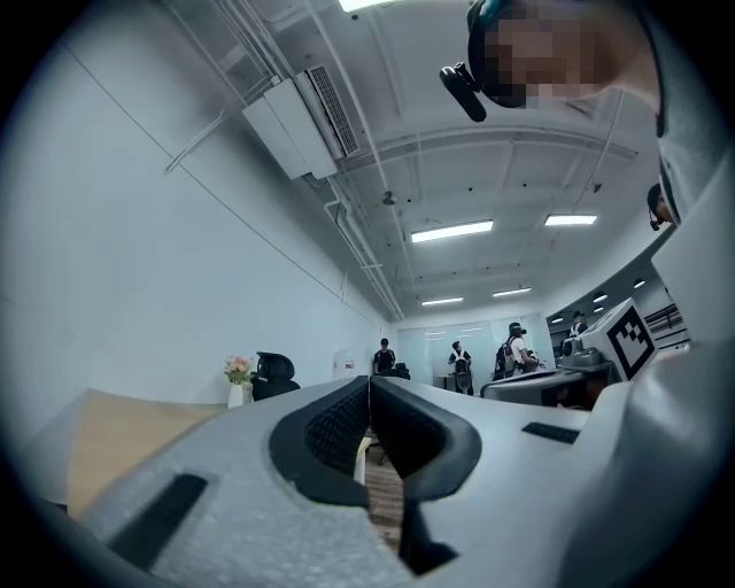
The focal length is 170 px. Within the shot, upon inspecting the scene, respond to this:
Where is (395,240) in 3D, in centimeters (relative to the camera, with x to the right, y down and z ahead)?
(64.1, -117.3, 381.5)

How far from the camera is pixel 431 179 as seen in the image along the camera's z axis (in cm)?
234.1

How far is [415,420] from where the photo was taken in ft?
0.204

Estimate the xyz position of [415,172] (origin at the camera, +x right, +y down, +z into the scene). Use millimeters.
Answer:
(715, -1791, 2246)

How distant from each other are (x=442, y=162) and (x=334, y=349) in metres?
3.162

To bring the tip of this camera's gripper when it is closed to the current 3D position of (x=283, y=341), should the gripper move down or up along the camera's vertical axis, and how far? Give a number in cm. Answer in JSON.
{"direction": "down", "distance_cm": 42.6}

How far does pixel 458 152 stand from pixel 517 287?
542.8 centimetres

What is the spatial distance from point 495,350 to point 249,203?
21.644 ft

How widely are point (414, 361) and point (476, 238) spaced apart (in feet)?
13.141

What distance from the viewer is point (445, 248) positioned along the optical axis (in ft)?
13.055

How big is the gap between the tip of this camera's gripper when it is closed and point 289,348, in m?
1.767

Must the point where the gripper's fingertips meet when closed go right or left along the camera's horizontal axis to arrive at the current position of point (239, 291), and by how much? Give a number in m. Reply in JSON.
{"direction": "left", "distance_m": 1.001}

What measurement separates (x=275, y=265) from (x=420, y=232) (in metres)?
1.912

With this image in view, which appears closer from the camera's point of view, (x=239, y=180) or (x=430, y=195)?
(x=239, y=180)

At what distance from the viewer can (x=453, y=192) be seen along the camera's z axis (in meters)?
2.514

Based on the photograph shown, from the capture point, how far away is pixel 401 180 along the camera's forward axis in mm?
2391

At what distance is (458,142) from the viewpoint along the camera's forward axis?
158.8 cm

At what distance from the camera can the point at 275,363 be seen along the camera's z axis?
98.6 cm

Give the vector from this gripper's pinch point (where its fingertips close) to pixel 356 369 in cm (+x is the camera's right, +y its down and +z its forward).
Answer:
(-20.6, 135.9, 288.4)

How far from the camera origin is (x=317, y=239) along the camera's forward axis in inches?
93.07

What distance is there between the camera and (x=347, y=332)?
288.1cm

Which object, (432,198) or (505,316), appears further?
(505,316)

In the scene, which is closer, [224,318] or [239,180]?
[224,318]

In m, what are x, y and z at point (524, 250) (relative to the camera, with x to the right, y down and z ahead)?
(4.362, -1.145, 3.775)

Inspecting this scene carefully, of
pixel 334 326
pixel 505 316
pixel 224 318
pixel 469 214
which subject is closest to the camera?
pixel 224 318

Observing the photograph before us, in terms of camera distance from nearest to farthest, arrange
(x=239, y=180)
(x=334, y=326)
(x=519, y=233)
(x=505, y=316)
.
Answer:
(x=239, y=180)
(x=334, y=326)
(x=519, y=233)
(x=505, y=316)

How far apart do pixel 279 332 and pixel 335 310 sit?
115.8cm
